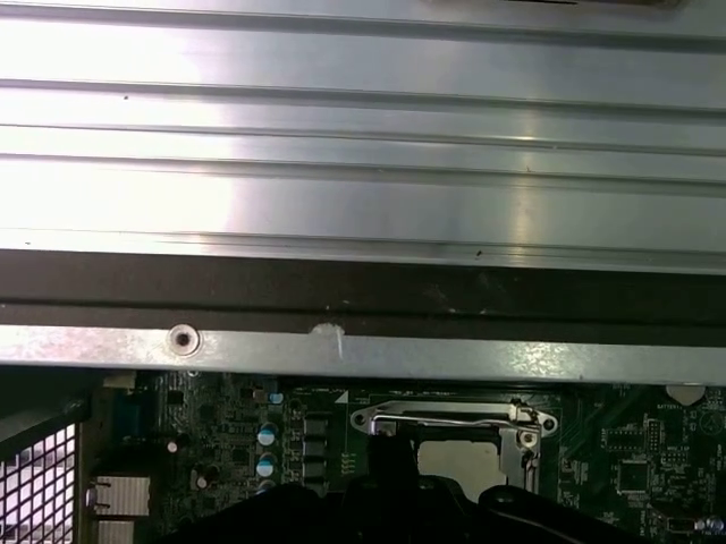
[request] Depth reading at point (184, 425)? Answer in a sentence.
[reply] It's roughly 0.222 meters from the lens.
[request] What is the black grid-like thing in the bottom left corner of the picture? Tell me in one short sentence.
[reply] It is a mesh panel with a grid of openings.
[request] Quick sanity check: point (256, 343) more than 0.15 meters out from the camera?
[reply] No
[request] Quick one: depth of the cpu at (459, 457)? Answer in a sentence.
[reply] I'd estimate 0.217 meters.
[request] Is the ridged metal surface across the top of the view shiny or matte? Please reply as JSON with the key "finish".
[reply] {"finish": "shiny"}
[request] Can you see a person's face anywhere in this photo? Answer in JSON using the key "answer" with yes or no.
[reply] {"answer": "no"}
